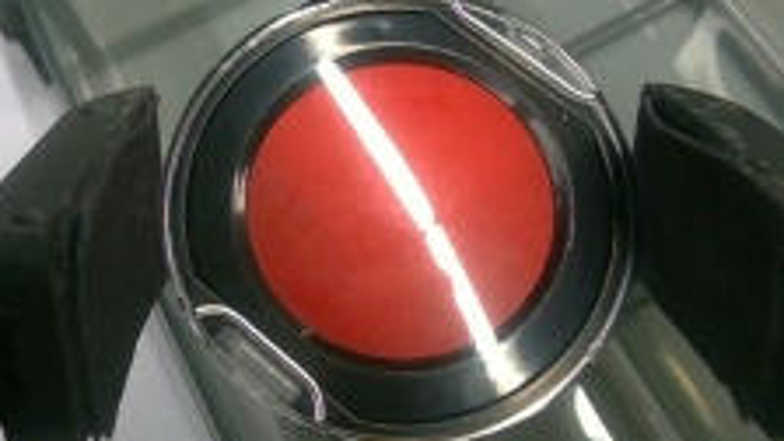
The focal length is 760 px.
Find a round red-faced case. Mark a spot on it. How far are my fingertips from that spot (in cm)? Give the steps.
Where the fingertips would meet: pixel (401, 201), depth ≈ 11.2 cm
Round red-faced case: pixel (397, 194), depth ≈ 8.8 cm
Ahead = object depth − fingertip depth = 8.8 − 11.2 = -2.4 cm
Right of the fingertips ≈ -0.2 cm
Down from the fingertips ≈ -0.2 cm
Distance = √(ahead² + right² + down²) = √((-2.4)² + (-0.2)² + (-0.2)²) = 2.4 cm
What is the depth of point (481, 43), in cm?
9.2
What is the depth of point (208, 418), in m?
0.138
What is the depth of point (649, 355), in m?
0.134
